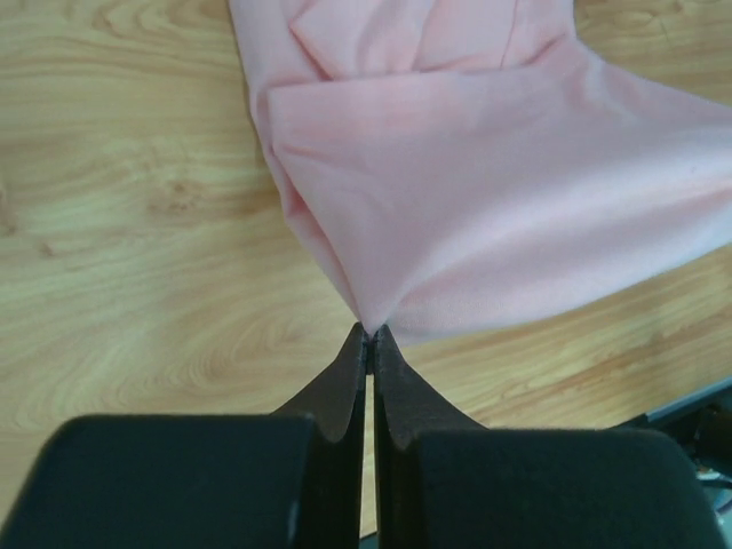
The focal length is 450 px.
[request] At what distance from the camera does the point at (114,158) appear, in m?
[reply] 0.249 meters
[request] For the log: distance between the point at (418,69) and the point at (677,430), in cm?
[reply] 42.6 centimeters
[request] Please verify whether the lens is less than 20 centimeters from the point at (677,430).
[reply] No
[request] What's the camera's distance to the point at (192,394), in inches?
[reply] 11.1 inches
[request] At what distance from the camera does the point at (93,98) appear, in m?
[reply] 0.241 meters
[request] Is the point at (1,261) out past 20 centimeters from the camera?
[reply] Yes
